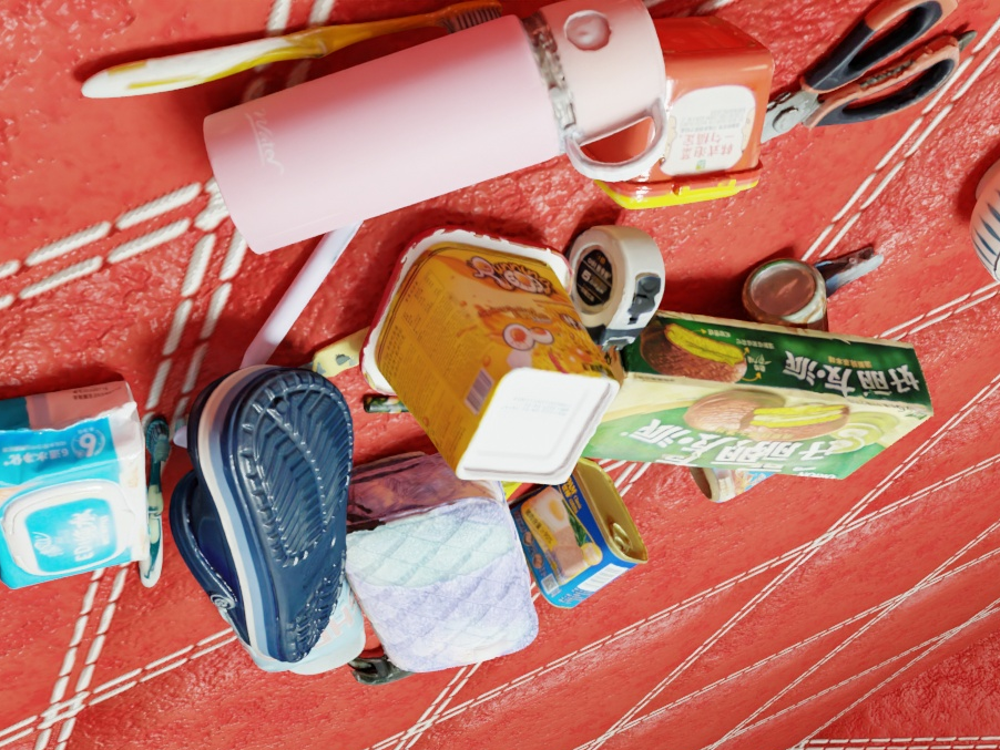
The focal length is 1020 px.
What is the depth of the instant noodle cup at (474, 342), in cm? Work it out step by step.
Endpoints: (360, 368), (611, 368)
Actual span: about 14.2 cm
Span in the image = 611 - 360 = 251 px
Depth = focal length * actual span / span in the image = 1020 * 14.2 / 251 = 57.7 cm
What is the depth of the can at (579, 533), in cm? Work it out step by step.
Endpoints: (545, 486), (607, 585)
Actual span: about 9.8 cm
Span in the image = sqrt((607 - 545)^2 + (585 - 486)^2) = 117 px
Depth = focal length * actual span / span in the image = 1020 * 9.8 / 117 = 85.4 cm
